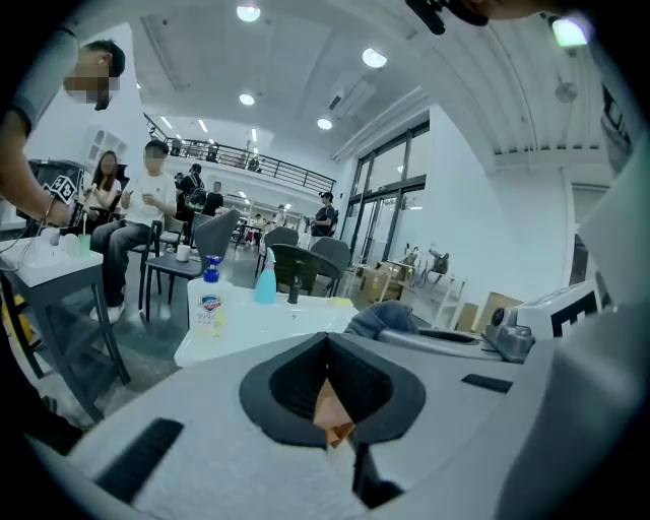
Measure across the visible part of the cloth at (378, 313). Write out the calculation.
Physical size ≈ 2.9 cm
Opposite edges: (377, 302), (381, 332)
Size in pixels = sqrt((381 - 377)^2 + (332 - 302)^2) = 30 px
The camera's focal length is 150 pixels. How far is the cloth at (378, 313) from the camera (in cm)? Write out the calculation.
Depth = focal length * physical size / size in pixels = 150 * 2.9 / 30 = 14.5 cm
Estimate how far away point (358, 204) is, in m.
5.094
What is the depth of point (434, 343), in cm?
9.3
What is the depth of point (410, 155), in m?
3.314
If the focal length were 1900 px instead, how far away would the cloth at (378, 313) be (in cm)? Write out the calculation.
Depth = focal length * physical size / size in pixels = 1900 * 2.9 / 30 = 183.7 cm
